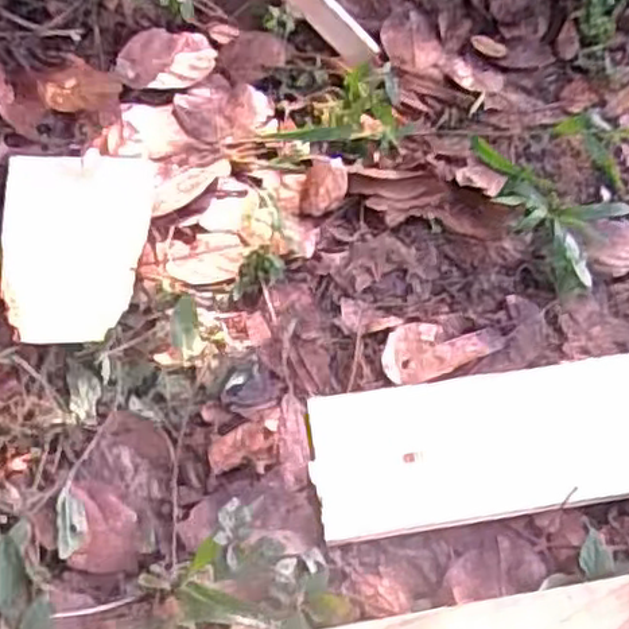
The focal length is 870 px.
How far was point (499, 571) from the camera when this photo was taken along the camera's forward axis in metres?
0.581

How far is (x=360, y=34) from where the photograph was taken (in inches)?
37.94

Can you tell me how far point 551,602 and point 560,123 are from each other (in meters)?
0.519

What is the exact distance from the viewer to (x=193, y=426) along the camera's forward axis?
687 mm

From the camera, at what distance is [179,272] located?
780 millimetres

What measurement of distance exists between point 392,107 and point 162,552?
0.499 m

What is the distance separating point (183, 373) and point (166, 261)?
0.120m

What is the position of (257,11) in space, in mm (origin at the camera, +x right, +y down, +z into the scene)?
(-59, -326, 960)

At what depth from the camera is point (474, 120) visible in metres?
0.903

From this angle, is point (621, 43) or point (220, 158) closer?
point (220, 158)

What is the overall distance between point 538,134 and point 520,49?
0.149 m

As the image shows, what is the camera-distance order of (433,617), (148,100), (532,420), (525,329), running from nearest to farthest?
(433,617), (532,420), (525,329), (148,100)

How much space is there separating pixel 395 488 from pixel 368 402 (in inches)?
3.11

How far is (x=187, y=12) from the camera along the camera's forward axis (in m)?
0.960

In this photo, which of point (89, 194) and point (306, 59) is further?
point (306, 59)

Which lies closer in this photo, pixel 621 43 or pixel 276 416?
pixel 276 416

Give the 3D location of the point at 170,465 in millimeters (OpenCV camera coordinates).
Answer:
(-107, 114, 661)

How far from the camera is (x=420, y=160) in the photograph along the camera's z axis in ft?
2.752

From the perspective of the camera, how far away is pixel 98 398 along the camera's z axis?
0.692 meters

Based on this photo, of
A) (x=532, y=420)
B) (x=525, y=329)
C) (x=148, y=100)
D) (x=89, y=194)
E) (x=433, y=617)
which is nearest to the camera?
(x=433, y=617)

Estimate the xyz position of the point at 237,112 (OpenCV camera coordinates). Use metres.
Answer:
(-0.077, -0.206, 0.911)

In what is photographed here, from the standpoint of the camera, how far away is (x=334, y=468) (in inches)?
25.23

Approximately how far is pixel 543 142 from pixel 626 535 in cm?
44.2
